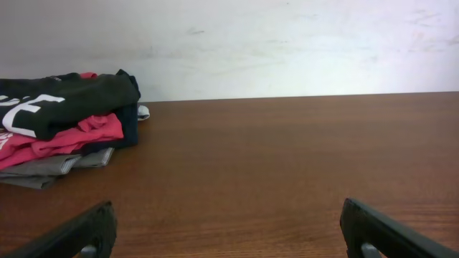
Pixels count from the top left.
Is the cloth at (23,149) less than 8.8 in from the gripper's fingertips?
No.
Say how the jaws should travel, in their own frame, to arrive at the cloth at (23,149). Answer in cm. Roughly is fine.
31 cm left / 10 cm down / 22 cm forward.
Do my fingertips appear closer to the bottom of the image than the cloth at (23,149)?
Yes.
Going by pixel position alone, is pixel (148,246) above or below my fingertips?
Below.
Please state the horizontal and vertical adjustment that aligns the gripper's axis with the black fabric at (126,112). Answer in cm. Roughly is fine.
20 cm left / 9 cm down.
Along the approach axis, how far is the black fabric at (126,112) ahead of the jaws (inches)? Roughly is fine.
14 in.
